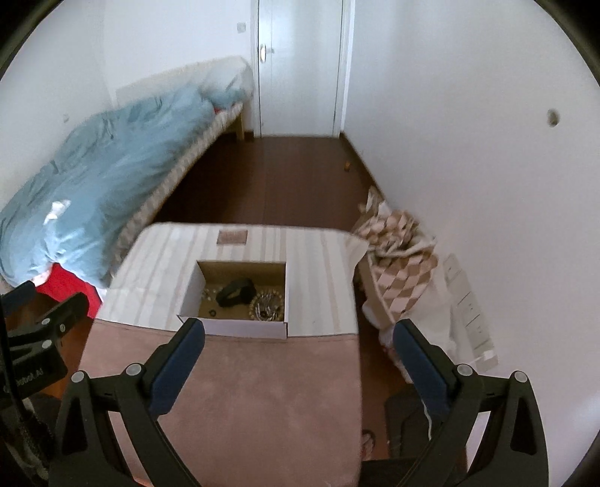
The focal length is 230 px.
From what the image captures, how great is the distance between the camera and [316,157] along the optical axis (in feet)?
6.260

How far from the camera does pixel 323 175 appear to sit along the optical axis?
168.4 centimetres

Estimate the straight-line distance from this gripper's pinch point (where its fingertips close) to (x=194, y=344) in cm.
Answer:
6.1

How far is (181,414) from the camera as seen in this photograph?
10.85 inches

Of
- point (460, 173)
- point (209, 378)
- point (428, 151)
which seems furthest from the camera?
point (428, 151)

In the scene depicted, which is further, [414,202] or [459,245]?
[414,202]

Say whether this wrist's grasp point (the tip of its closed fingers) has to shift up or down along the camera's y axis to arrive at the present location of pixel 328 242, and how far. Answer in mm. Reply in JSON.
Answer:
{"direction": "up", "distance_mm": 64}

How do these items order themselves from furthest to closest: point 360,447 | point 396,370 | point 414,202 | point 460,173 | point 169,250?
point 414,202 → point 396,370 → point 460,173 → point 169,250 → point 360,447

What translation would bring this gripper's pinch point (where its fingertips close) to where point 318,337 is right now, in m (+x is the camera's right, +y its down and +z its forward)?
(0.035, 0.110, 0.261)

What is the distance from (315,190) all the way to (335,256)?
1.096 metres

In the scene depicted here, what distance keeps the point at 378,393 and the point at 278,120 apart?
8.065ft

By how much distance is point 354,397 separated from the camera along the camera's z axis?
0.315 m

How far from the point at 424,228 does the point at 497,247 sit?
16.72 inches

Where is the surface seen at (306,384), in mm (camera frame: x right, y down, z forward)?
(14, 209, 332)

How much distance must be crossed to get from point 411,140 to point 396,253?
60.0 centimetres

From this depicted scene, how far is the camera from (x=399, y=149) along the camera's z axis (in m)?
1.081

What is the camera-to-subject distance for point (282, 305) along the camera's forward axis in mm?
422

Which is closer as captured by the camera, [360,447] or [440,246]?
[360,447]

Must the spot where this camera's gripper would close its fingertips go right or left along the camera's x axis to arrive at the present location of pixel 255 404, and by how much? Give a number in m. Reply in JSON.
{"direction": "left", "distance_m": 0.068}

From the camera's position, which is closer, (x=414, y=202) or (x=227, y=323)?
(x=227, y=323)

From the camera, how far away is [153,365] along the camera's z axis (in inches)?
2.66

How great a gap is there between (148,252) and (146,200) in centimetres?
27.2

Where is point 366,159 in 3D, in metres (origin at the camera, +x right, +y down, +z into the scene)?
(0.528, -0.735, 1.636)

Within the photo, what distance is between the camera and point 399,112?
100.8 cm

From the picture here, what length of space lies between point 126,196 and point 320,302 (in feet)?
2.042

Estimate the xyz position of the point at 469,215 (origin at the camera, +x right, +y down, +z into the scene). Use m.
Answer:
(0.573, -0.132, 0.614)

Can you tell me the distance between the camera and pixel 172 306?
0.414 metres
